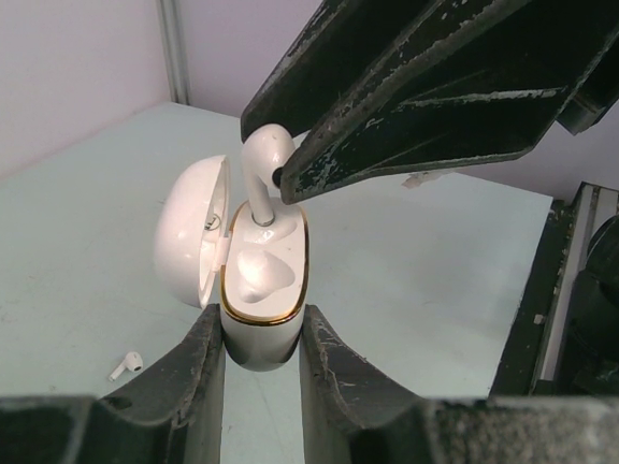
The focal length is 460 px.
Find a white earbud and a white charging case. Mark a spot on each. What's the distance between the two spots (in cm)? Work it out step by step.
White earbud: at (270, 142), depth ~ 12.3 cm
White charging case: at (257, 255), depth ~ 12.6 cm
Offset across the image ~ 3.0 cm
Depth offset = 12.6 - 12.3 = 0.3 cm
Total distance = sqrt(offset across the image**2 + depth offset**2) = sqrt(3.0**2 + 0.3**2) = 3.0 cm
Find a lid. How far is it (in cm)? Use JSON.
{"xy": [190, 242], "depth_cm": 10.9}
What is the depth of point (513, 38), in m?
0.110
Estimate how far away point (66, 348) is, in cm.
43.4
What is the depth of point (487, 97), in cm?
11.9
